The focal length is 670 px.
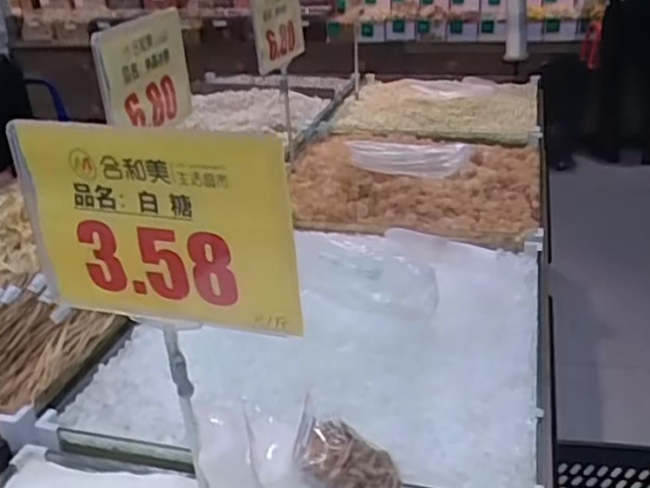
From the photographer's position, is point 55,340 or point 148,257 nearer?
point 148,257

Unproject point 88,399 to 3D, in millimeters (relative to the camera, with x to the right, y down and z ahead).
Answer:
(-384, 253, 1098)

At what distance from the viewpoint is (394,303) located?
1.114 m

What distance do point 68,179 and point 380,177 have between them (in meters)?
1.154

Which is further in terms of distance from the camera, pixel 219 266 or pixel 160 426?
pixel 160 426

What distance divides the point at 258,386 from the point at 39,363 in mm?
406

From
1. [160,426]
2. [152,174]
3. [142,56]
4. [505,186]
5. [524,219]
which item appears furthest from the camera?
[505,186]

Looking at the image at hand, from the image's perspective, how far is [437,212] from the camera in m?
1.700

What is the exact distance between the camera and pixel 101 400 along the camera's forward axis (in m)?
1.096

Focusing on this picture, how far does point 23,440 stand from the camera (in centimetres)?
102.4

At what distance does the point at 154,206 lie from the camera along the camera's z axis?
65.7 centimetres

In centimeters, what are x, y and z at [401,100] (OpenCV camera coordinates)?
(28.4, -53.3, 247.8)

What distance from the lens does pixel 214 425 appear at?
0.820 metres

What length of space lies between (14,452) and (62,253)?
1.516 ft

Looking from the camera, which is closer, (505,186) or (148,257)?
(148,257)

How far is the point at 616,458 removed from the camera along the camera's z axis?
135.0 cm

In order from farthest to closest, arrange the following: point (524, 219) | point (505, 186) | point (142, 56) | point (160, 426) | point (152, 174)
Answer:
point (505, 186) > point (524, 219) > point (142, 56) > point (160, 426) > point (152, 174)

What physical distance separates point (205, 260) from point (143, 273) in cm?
8.1

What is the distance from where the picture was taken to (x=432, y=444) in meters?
0.971

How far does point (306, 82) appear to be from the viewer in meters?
2.638

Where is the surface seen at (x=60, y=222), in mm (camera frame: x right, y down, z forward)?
(-276, -22, 706)

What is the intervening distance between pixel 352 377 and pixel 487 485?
254 millimetres

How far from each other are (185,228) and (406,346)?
1.763 feet
